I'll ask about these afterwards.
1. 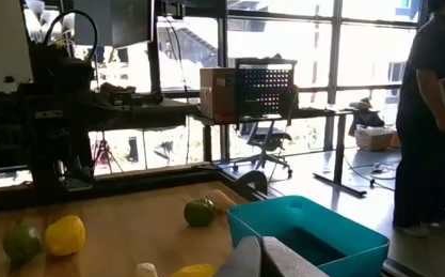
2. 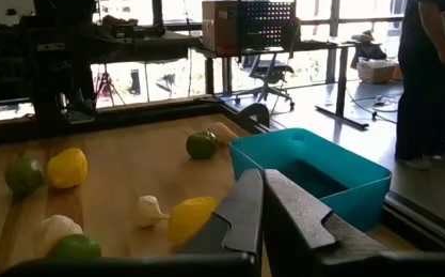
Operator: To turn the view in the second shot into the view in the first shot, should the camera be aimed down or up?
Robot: up
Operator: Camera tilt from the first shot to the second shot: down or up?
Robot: down
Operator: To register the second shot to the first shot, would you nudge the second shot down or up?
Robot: down
